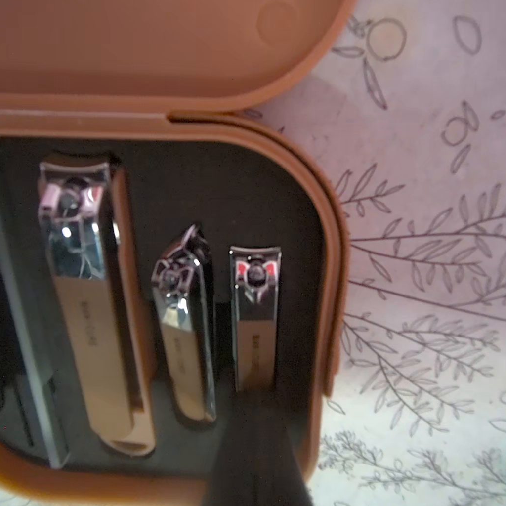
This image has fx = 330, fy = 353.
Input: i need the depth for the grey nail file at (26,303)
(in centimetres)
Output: 8.8 centimetres
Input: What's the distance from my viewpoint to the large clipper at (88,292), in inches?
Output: 3.2 inches
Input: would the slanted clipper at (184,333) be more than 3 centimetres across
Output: no
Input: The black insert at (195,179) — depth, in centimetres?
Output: 7.9 centimetres
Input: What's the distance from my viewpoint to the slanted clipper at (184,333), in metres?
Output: 0.087 metres
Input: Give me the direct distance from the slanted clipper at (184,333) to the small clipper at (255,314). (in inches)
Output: 0.8 inches
